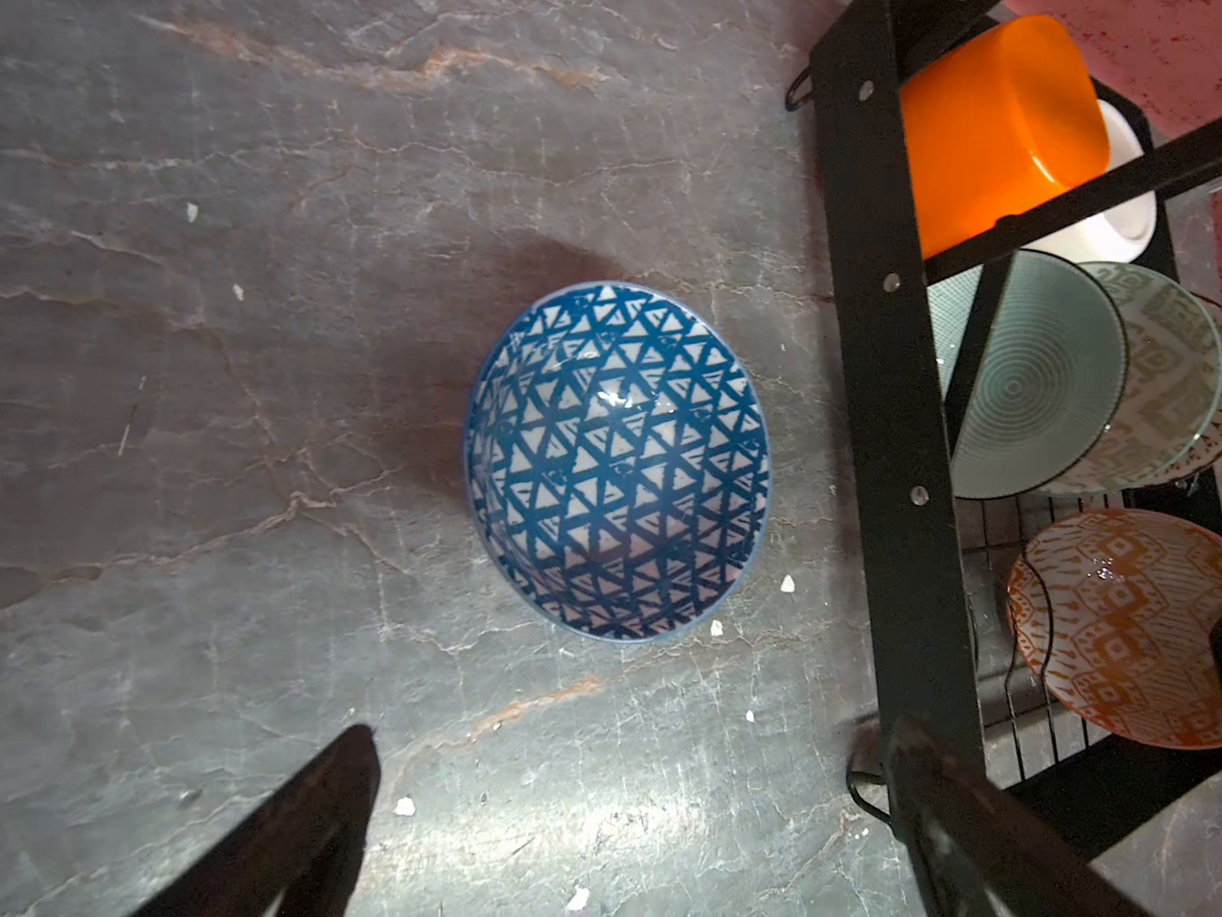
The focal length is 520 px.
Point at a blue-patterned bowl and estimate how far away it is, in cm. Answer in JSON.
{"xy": [617, 462], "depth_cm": 22.7}
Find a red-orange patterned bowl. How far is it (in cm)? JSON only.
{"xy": [1128, 626], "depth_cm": 31.6}
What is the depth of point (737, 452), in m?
0.211
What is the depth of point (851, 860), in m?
0.265
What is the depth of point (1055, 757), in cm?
33.7
